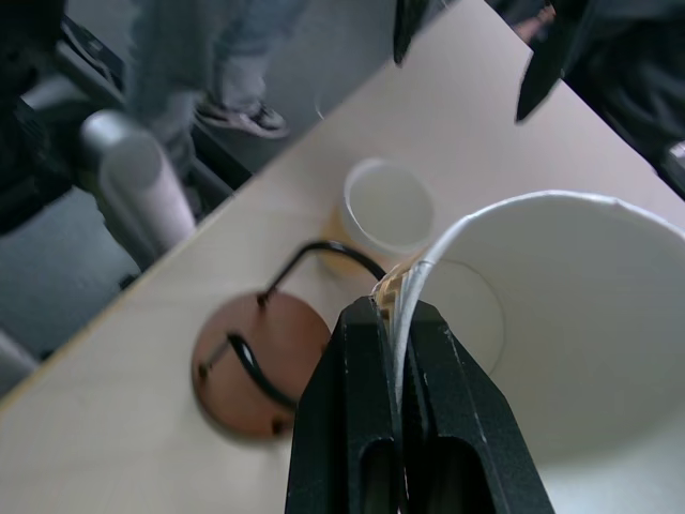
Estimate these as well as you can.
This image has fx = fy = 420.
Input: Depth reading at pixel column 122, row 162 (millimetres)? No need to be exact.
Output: About 441 mm.
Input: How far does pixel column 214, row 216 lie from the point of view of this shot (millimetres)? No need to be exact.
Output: About 334 mm.
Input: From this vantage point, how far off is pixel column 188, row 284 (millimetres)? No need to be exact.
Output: About 307 mm.
